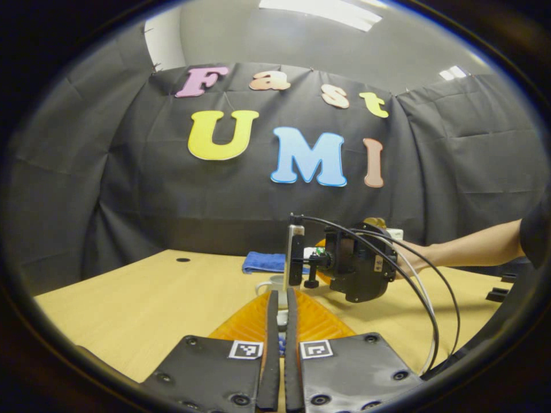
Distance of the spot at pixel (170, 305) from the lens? 11.6 inches
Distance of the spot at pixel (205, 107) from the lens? 33.4 inches
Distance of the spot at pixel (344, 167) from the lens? 35.3 inches
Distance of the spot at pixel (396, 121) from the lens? 37.6 inches
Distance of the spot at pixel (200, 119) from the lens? 32.7 inches
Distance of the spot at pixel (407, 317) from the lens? 9.5 inches
